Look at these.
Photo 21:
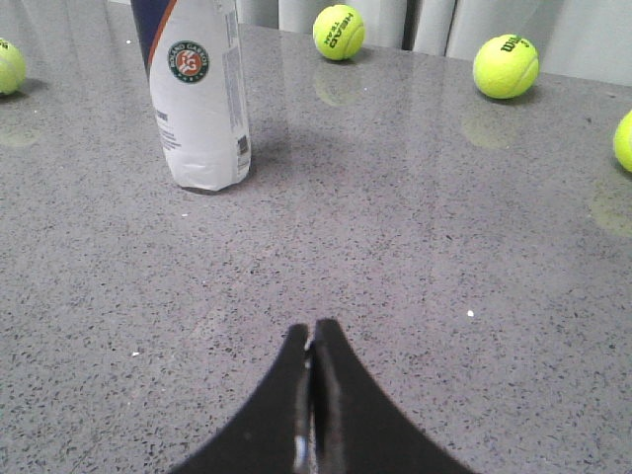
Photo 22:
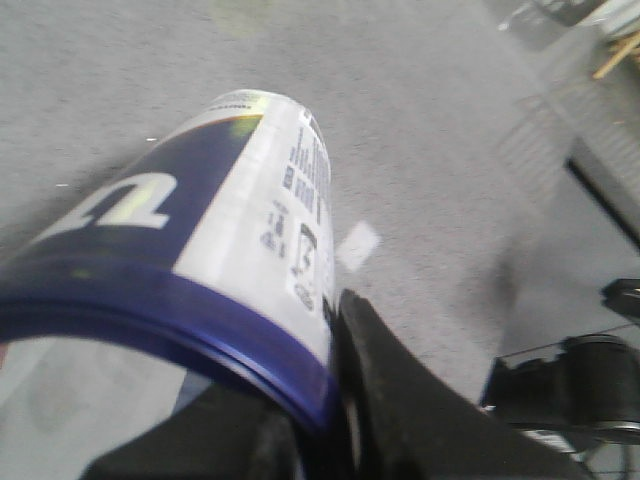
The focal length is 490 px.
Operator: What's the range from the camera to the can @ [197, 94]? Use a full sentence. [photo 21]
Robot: As far as I can tell, the can @ [197, 94] is 0.357 meters from the camera.
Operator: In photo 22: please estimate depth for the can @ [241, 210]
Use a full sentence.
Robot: Looking through the camera, the can @ [241, 210] is about 0.109 meters away.
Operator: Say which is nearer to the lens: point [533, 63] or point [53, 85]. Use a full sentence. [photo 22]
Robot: The nearer to the camera, of point [533, 63] and point [53, 85], is point [53, 85].
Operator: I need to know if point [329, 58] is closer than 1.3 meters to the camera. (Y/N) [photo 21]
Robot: Y
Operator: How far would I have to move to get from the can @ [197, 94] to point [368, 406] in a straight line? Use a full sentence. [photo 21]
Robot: A straight line from the can @ [197, 94] to point [368, 406] would be 0.320 meters long.
